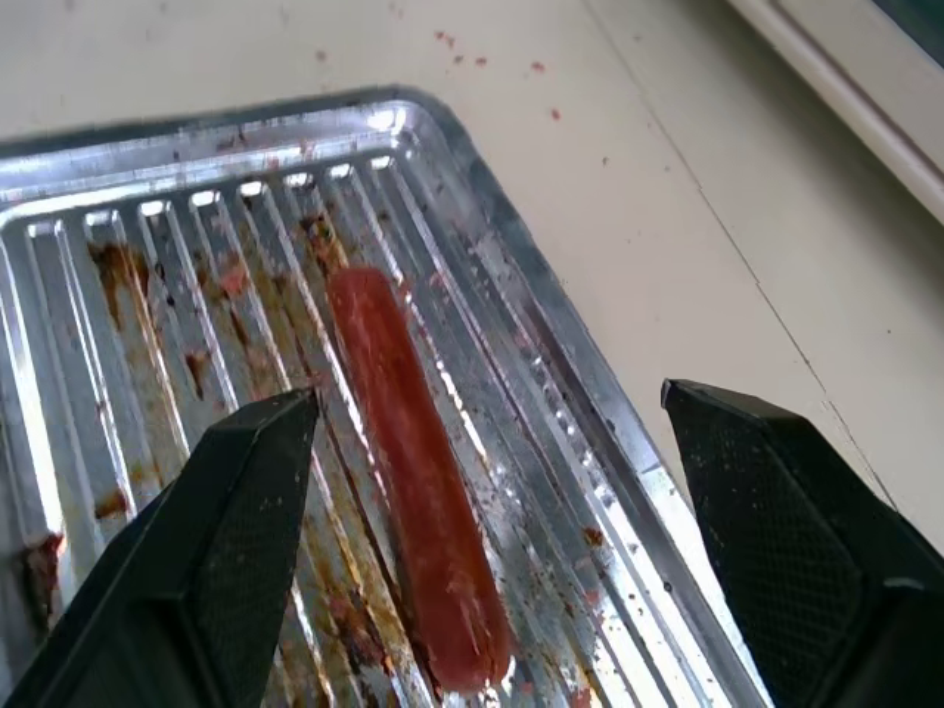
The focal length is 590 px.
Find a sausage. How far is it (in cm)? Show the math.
Location: (415, 471)
Edges: (385, 483), (456, 462)
Span in the image = √((456 - 385)² + (483 - 462)²) = 74 px
Actual span ≈ 1.7 cm
Depth = focal length × actual span / span in the image = 590 × 1.7 / 74 = 13.6 cm
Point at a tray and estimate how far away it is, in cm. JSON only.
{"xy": [133, 164], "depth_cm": 15.5}
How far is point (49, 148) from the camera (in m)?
0.147
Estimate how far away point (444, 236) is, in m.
0.168
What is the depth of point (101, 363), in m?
0.134
